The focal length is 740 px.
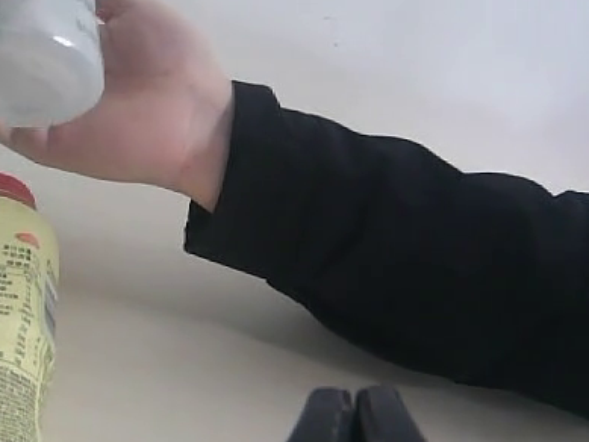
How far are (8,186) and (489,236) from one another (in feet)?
0.78

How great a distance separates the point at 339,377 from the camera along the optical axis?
1.374ft

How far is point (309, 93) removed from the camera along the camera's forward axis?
667mm

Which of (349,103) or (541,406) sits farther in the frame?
(349,103)

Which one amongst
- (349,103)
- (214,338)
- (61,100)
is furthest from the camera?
(349,103)

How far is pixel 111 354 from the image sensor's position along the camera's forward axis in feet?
1.25

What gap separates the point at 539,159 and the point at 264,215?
0.42 m

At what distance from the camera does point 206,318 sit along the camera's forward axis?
425 millimetres

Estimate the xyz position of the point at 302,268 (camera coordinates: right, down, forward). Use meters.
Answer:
(0.004, 0.024, 0.371)

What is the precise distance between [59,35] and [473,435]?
0.30 meters

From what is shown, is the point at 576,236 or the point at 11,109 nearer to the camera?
the point at 11,109

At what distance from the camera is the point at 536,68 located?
644 mm

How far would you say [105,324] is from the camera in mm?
397

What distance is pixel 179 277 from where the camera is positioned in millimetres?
448

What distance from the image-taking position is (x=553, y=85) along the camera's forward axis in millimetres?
652

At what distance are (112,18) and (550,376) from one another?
28.9 centimetres

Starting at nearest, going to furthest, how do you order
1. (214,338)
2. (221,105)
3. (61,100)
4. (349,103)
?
1. (61,100)
2. (221,105)
3. (214,338)
4. (349,103)

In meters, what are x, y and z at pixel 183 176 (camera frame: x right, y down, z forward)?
(-0.051, -0.020, 0.348)

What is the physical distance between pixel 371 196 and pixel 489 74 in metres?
0.33

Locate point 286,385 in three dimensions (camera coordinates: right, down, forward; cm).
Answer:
(-0.4, 8.8, 40.0)

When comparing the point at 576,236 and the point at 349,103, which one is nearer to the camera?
the point at 576,236

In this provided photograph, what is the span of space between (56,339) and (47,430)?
5.6 cm

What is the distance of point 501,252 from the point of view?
0.38 metres
